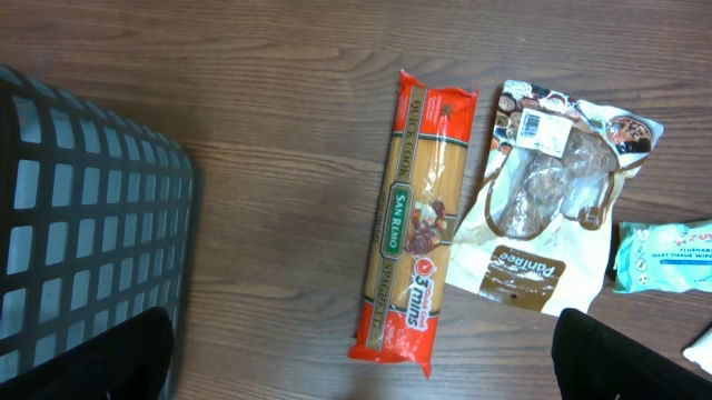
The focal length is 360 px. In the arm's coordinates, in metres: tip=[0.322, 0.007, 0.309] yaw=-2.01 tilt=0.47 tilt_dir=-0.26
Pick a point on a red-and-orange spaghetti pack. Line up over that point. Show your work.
Red-and-orange spaghetti pack: at (416, 216)
Spot straight below the gripper: (381, 233)
Gap right in the image ≈ 0.036 m
Gap up in the image ≈ 0.020 m
Image right, in the arm's axes = (cos(yaw), sin(yaw)) = (cos(-2.01), sin(-2.01)) = (-0.425, -0.905)
Image up, in the arm's axes = (-sin(yaw), cos(yaw)) = (0.905, -0.425)
Move = gap right × image right + gap up × image up = 0.036 × (-0.425, -0.905) + 0.020 × (0.905, -0.425) = (0.003, -0.041) m
New position = tip + move = (0.322, 0.007) + (0.003, -0.041) = (0.325, -0.034) m
Length of the move = √(0.003² + (-0.041)²) = 0.041 m
Lined up before the move (within 0.02 m)? 0.041 ≥ 0.02, so no
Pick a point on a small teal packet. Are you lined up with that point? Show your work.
Small teal packet: at (663, 257)
Spot straight below the gripper: (381, 233)
Gap right in the image ≈ 0.280 m
Gap up in the image ≈ -0.018 m
Image right, in the arm's axes = (cos(yaw), sin(yaw)) = (cos(-2.01), sin(-2.01)) = (-0.425, -0.905)
Image up, in the arm's axes = (-sin(yaw), cos(yaw)) = (0.905, -0.425)
Move = gap right × image right + gap up × image up = 0.280 × (-0.425, -0.905) + (-0.018) × (0.905, -0.425) = (-0.135, -0.246) m
New position = tip + move = (0.322, 0.007) + (-0.135, -0.246) = (0.187, -0.239) m
Length of the move = √((-0.135)² + (-0.246)²) = 0.281 m
Lined up (within 0.02 m)? 0.281 ≥ 0.02, so no
